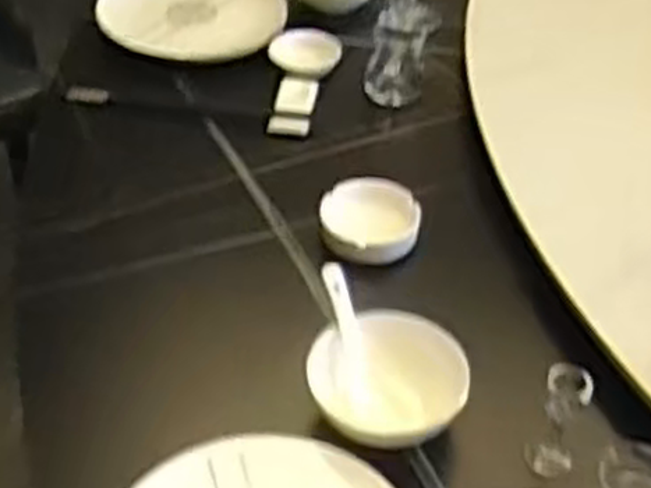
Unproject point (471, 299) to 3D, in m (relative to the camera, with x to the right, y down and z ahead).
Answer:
(0.124, 0.047, 0.879)

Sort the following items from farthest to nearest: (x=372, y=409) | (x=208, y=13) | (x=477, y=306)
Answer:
(x=208, y=13)
(x=477, y=306)
(x=372, y=409)

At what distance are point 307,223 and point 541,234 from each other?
0.676 feet

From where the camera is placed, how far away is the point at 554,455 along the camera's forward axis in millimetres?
740

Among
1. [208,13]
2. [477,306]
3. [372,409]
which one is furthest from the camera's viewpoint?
[208,13]

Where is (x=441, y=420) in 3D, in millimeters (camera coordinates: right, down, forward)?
(82, 124, 727)

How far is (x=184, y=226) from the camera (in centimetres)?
91.2

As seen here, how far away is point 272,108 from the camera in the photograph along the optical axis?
1.050m

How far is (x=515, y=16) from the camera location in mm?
1146

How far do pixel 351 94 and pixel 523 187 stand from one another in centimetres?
24.8

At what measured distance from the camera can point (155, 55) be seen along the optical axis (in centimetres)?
110.3

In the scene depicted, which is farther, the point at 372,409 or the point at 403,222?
the point at 403,222

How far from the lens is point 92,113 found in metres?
1.029

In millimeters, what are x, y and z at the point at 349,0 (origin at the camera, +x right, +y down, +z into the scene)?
(28, -272, 1200)

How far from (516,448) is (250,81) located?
0.492 metres

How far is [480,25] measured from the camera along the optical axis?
3.737 ft

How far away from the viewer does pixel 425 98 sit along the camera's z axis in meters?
1.083

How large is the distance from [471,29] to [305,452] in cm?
59.6

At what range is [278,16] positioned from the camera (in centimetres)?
114.9

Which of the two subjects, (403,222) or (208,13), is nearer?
(403,222)

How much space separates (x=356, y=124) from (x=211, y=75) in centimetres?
16.6

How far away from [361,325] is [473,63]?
0.420 meters
